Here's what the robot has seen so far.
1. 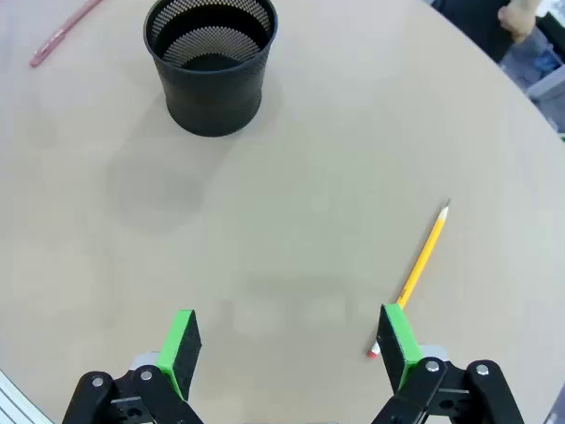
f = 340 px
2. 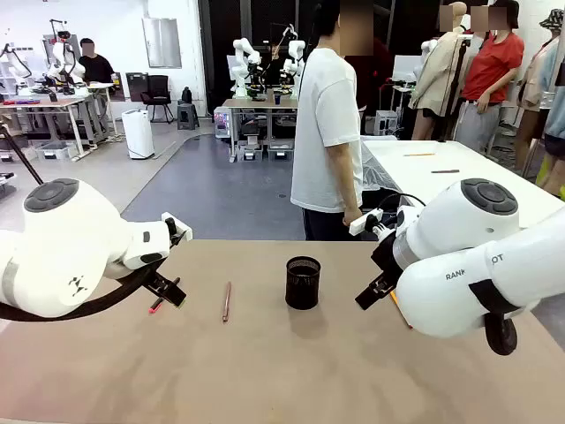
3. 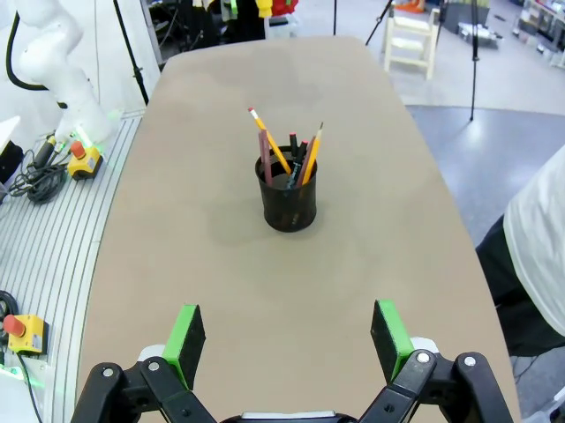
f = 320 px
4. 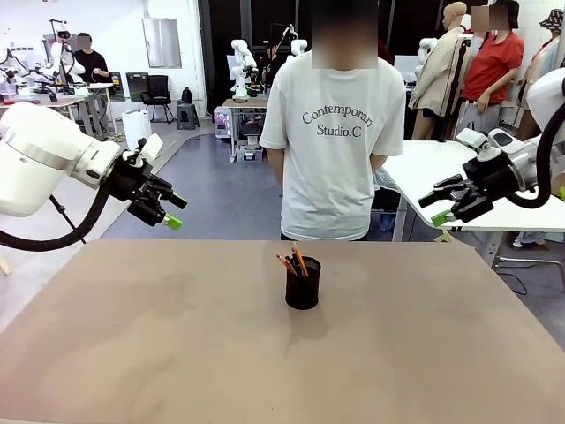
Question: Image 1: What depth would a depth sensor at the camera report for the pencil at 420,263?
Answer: 27.7 cm

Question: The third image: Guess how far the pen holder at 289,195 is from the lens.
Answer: 41.2 cm

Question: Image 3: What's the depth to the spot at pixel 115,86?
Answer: 179.6 cm

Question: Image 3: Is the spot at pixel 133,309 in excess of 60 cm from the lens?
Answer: No

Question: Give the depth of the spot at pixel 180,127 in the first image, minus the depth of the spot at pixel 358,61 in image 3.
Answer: -50.8 cm

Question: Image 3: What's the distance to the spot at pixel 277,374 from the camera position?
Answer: 35.9 cm

